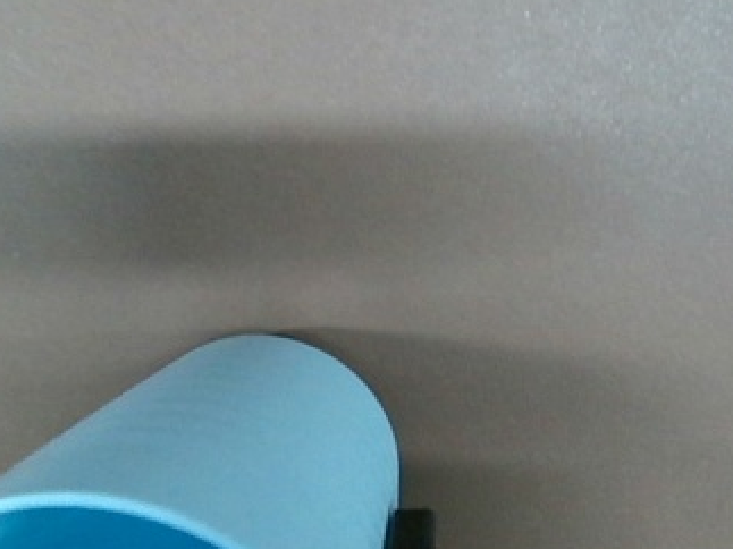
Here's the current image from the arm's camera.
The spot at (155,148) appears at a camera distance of 188 mm.
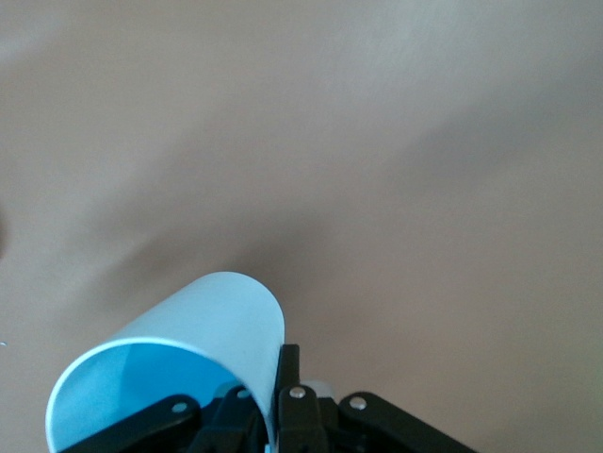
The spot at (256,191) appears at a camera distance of 443 mm.
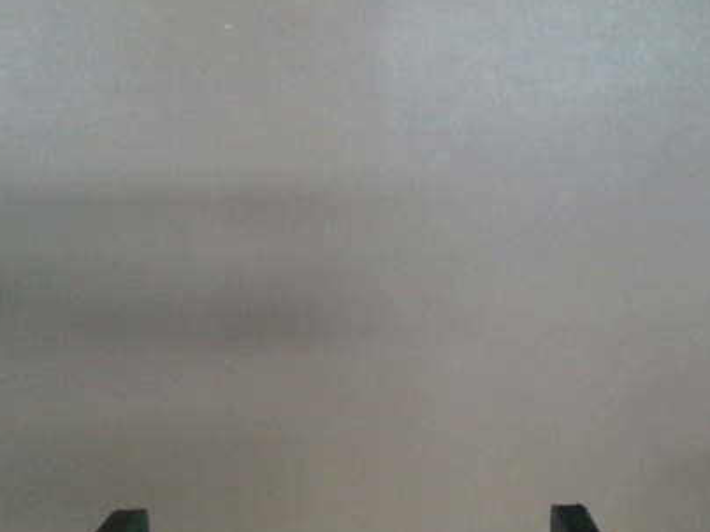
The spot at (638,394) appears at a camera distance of 578 mm.
